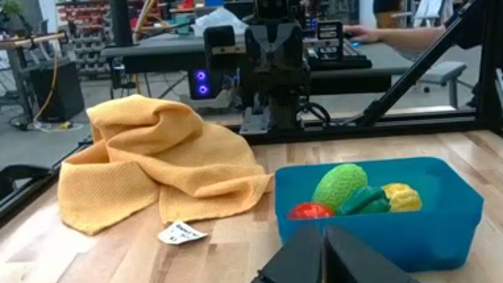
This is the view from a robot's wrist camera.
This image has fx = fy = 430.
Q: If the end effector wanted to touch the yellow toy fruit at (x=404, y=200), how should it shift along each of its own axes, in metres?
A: Measured from the fingertips in the end effector's frame, the yellow toy fruit at (x=404, y=200) lies 0.122 metres to the right, 0.134 metres down and 0.324 metres forward.
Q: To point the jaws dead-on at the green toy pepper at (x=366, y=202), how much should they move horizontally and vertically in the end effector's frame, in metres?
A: To center the green toy pepper at (x=366, y=202) on the tool axis, the gripper moves 0.075 metres to the right and 0.125 metres down.
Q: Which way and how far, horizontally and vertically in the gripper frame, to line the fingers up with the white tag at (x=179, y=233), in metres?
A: In gripper coordinates, pointing the fingers straight at the white tag at (x=179, y=233) calls for a shift of 0.132 metres to the left and 0.189 metres down.
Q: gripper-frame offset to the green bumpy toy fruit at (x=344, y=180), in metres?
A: Measured from the fingertips in the tool frame, the green bumpy toy fruit at (x=344, y=180) lies 0.056 metres to the right, 0.114 metres down and 0.331 metres forward.
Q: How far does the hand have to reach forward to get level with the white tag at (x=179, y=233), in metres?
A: 0.350 metres in the pointing direction.
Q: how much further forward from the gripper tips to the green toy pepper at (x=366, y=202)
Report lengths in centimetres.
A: That'd be 29.9 centimetres.
